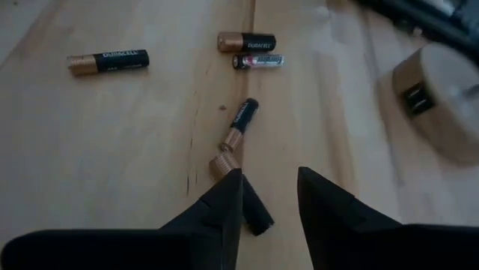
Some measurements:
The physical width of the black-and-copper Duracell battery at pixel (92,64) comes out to 0.011 m.
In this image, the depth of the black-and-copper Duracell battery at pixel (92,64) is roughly 0.140 m.
